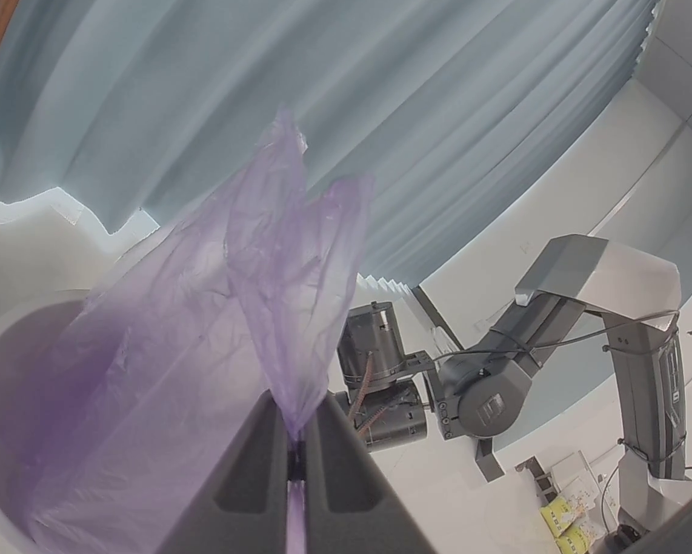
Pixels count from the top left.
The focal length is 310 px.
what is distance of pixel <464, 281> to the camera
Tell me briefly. From the viewpoint of this photo, pixel <464, 281> is 2548 mm away.
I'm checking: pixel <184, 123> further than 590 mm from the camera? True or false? false
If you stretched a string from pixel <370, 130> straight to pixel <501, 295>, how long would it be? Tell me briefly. Taking depth into account, pixel <370, 130> and pixel <501, 295> are 2153 mm apart.
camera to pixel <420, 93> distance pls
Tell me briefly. Measured from the camera, pixel <420, 93> is 779 mm away.
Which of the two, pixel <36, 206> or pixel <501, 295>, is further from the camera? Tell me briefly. Measured from the camera, the farther of pixel <36, 206> and pixel <501, 295> is pixel <501, 295>.
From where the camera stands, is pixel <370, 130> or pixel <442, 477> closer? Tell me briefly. Comparing pixel <370, 130> and pixel <442, 477>, the smaller distance from the camera belongs to pixel <370, 130>.
